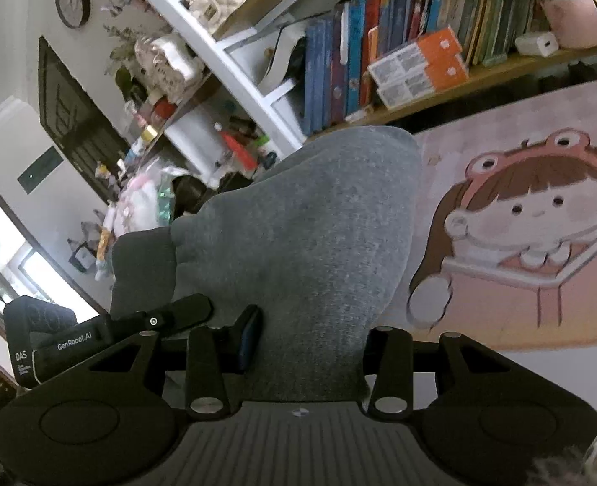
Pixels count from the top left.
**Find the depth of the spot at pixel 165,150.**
37.4 inches

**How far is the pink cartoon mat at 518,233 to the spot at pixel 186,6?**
25.3 inches

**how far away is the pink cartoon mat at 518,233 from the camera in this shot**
7.4 inches

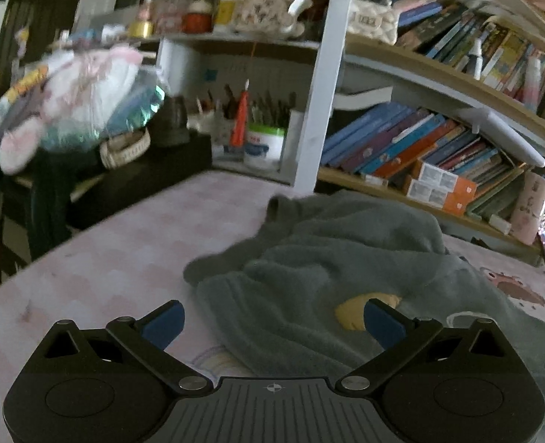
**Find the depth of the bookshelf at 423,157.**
20.7 inches

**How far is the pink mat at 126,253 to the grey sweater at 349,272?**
8.3 inches

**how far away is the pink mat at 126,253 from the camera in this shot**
9.6 inches

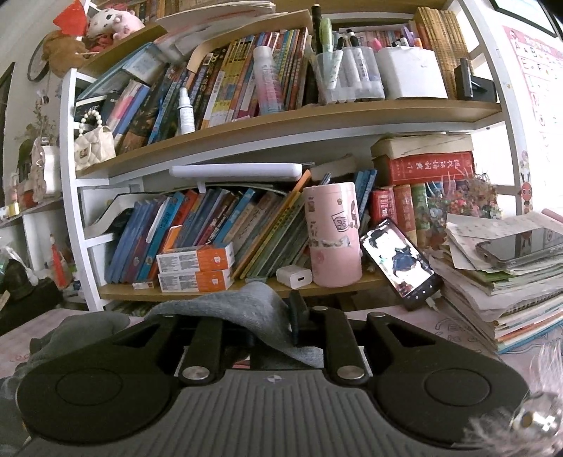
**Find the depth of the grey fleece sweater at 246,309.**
3.5 inches

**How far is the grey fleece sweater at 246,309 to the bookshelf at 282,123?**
15.0 inches

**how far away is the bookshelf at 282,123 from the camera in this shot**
16.0 inches

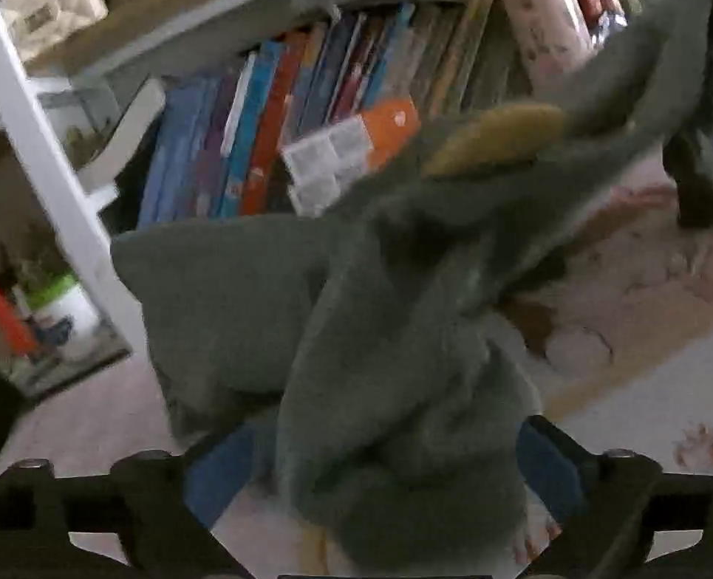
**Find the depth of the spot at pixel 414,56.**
23.2 inches

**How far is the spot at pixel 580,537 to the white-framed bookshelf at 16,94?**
22.9 inches

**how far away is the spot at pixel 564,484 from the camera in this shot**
4.0 inches

